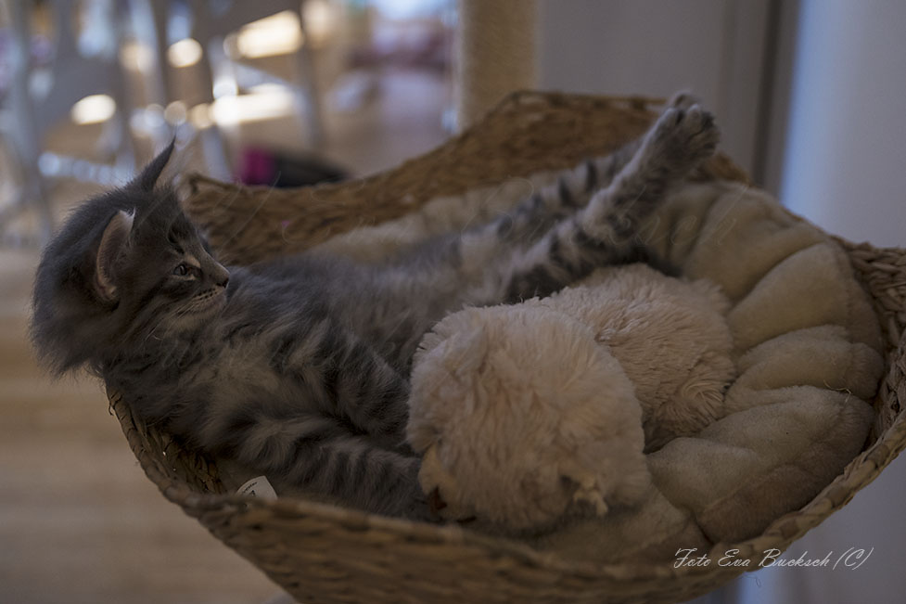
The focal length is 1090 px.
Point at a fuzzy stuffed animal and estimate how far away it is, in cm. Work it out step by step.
Location: (567, 395)
Endpoints: (422, 465), (725, 320)
Apparent size = sqrt((725 - 422)^2 + (465 - 320)^2) = 336 px
True size: about 15.8 cm
Depth = focal length * true size / apparent size = 1090 * 15.8 / 336 = 51.3 cm
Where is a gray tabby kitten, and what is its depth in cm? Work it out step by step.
Location: (319, 315)
Endpoints: (55, 371), (713, 148)
Apparent size = sqrt((713 - 55)^2 + (371 - 148)^2) = 695 px
True size: about 38.7 cm
Depth = focal length * true size / apparent size = 1090 * 38.7 / 695 = 60.7 cm
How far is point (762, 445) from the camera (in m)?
0.553
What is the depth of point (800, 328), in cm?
62.4
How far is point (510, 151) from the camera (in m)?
0.805
